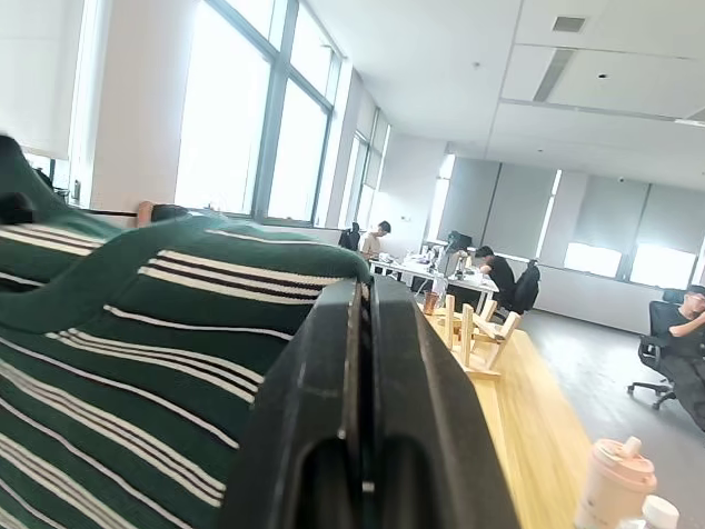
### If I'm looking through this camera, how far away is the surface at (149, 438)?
Approximately 135mm.

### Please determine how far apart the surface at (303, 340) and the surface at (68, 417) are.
The distance is about 150mm.

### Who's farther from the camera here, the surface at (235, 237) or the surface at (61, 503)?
The surface at (61, 503), it's more distant.

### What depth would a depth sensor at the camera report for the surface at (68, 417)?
That's 147mm.

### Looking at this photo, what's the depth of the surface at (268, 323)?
About 109mm.

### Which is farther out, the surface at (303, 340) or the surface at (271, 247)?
The surface at (271, 247) is the farther one.

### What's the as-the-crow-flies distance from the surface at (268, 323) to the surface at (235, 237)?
Roughly 36mm in a straight line.

